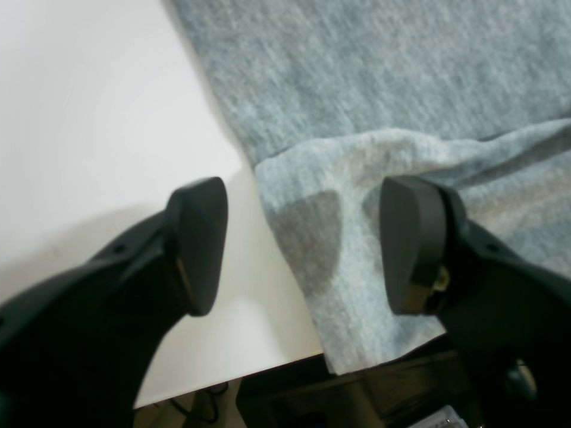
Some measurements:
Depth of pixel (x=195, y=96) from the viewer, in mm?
About 151 mm from the camera.
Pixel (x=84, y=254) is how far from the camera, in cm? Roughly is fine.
It's roughly 18 cm from the lens.
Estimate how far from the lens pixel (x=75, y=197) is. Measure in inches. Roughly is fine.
Depth: 7 in.
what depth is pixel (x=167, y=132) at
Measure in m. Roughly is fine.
Its depth is about 0.16 m.
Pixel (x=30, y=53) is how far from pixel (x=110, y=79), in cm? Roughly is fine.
They're about 3 cm apart.
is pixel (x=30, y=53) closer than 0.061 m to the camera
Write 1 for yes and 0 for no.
0
